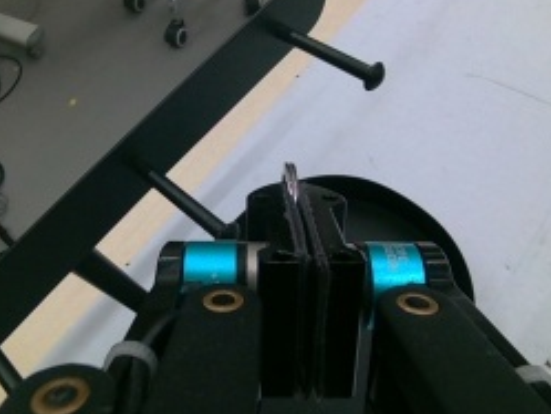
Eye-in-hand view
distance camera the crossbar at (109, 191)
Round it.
14 centimetres
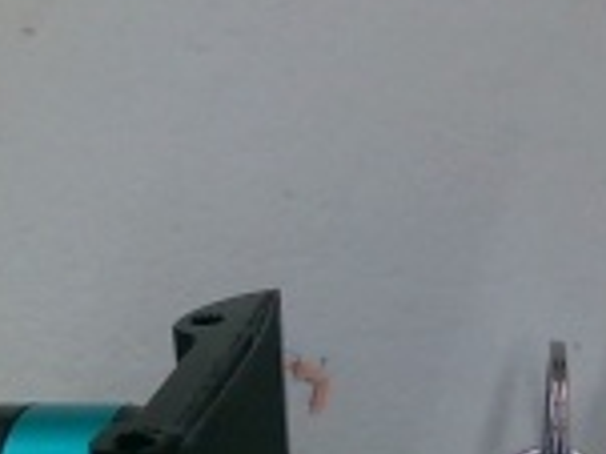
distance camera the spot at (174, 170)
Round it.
17 centimetres
